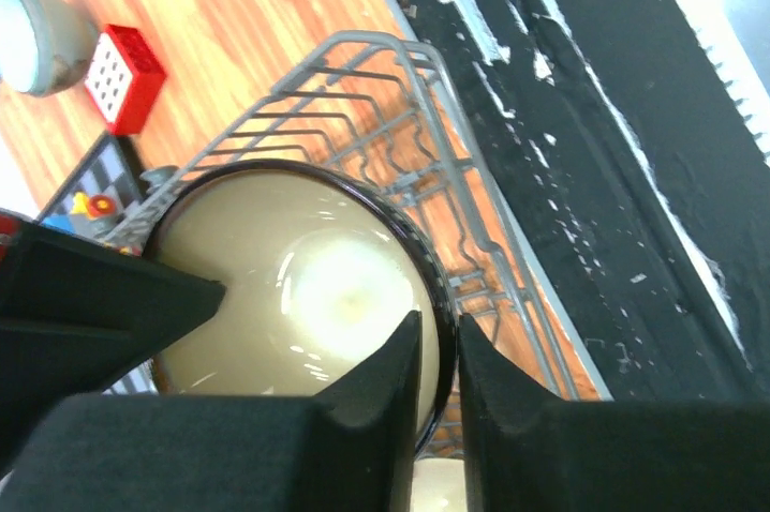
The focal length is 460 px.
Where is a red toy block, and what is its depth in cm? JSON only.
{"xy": [123, 80], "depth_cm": 46.6}
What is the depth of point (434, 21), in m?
0.321
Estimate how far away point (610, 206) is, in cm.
28.9
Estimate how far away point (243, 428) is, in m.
0.033
